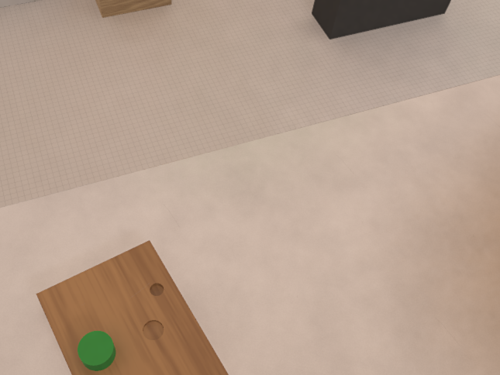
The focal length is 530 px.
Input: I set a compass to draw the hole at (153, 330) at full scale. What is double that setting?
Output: 15 millimetres.
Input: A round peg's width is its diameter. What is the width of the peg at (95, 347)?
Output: 24 millimetres.
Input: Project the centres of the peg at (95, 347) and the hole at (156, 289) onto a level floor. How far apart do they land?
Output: 62 millimetres.
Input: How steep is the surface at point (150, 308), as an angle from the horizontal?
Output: 0 deg.
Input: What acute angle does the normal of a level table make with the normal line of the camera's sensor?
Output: 35 deg.
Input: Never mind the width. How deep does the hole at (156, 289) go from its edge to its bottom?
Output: 5 millimetres.
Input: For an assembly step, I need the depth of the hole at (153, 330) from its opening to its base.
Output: 3 millimetres.
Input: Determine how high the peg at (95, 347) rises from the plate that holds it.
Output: 14 millimetres.
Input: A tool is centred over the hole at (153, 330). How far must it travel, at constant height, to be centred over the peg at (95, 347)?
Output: 41 millimetres.
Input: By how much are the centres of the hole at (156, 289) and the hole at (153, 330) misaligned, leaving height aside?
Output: 32 millimetres.
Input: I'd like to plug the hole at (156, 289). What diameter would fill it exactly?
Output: 11 millimetres.
